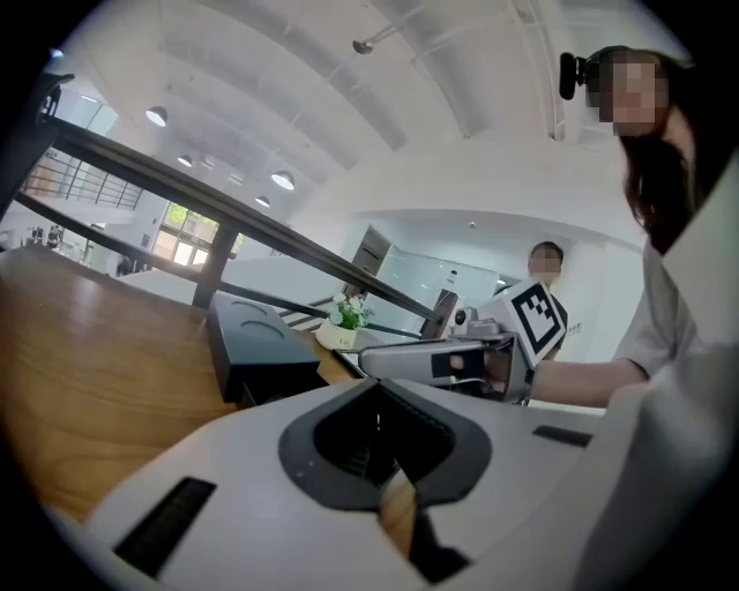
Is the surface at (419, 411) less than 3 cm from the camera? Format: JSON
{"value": false}

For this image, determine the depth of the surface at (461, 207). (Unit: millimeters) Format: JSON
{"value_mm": 1607}

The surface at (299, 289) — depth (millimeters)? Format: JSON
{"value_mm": 2170}

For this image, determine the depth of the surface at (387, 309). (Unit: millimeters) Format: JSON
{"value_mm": 3657}

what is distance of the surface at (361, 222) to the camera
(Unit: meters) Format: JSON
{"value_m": 3.276}

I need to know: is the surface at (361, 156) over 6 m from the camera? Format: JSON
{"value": false}

